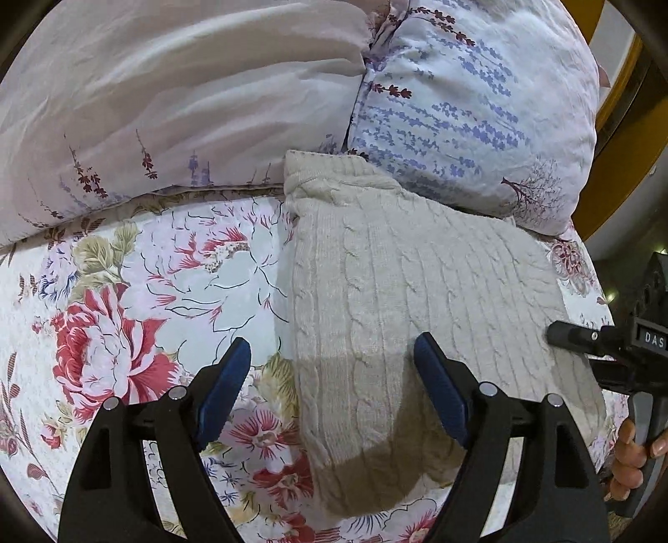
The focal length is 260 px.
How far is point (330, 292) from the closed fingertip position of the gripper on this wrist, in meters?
0.03

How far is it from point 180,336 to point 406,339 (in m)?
0.14

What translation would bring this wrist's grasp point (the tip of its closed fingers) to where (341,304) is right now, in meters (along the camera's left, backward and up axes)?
(-0.004, -0.001, 0.018)

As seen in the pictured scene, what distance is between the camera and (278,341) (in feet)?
0.51

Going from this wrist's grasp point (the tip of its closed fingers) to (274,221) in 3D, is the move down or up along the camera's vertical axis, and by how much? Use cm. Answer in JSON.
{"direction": "up", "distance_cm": 7.6}

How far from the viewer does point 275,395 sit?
0.14 m

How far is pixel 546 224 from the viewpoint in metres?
0.26

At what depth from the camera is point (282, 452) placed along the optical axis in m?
0.12

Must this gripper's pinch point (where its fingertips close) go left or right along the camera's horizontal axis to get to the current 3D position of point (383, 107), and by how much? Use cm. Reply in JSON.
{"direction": "right", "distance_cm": 4.0}

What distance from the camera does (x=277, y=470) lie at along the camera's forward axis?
0.11 metres

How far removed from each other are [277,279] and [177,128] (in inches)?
5.08

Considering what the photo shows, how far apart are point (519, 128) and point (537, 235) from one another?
0.746 feet

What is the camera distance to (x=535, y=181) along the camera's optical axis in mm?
207

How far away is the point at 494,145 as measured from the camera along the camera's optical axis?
184 mm

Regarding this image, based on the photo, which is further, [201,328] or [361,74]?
[361,74]

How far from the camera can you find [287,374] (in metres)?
0.15

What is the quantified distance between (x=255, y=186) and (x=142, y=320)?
5.68 inches

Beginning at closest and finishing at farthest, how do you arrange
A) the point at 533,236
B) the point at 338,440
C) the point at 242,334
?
the point at 338,440 → the point at 242,334 → the point at 533,236

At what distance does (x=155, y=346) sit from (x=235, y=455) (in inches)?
3.32

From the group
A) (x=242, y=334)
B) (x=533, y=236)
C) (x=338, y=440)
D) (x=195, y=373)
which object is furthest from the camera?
(x=533, y=236)

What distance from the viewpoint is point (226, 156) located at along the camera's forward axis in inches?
6.42

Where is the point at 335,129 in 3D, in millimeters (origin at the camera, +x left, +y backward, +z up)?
(-1, -190, 117)

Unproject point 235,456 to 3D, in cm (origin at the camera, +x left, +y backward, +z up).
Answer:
(5.7, -11.3, -10.7)

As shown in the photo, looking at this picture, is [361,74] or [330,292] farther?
[361,74]

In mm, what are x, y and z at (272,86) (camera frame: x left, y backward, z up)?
(42, -139, 126)

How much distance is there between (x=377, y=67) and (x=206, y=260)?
0.693ft

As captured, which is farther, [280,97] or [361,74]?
[361,74]
